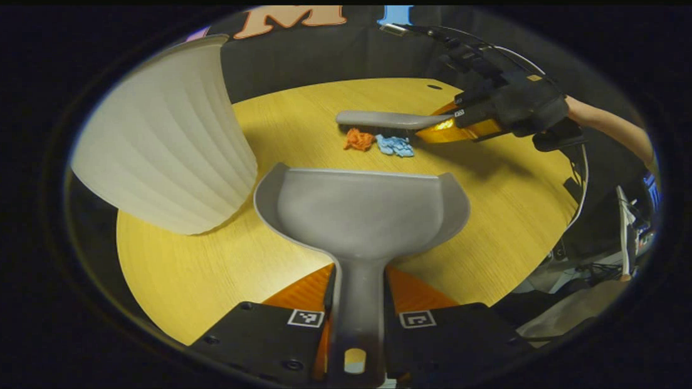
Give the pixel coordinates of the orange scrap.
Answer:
(359,140)

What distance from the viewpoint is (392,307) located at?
79 millimetres

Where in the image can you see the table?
(213, 266)

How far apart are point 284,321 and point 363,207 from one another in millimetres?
146

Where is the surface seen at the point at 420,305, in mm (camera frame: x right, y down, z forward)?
(36, 62, 78)

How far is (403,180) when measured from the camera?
8.37 inches

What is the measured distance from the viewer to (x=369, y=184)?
211 millimetres

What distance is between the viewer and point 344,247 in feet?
0.544

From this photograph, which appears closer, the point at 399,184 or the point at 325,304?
the point at 325,304

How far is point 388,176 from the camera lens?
21.6 centimetres

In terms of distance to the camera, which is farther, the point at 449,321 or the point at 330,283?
the point at 330,283

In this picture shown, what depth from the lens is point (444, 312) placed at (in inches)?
2.47

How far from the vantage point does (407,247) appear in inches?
6.37

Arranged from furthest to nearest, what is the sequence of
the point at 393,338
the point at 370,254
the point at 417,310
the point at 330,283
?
the point at 370,254, the point at 330,283, the point at 417,310, the point at 393,338

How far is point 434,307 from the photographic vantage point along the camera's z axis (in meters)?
0.074

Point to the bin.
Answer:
(163, 141)

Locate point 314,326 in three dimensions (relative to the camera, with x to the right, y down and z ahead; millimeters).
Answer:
(-14, 58, 61)

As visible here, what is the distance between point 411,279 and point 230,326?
0.343 ft

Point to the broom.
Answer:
(388, 119)

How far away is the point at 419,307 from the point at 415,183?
160 millimetres

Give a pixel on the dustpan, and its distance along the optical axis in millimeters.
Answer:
(363,206), 195 millimeters

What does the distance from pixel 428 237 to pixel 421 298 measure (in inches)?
3.60
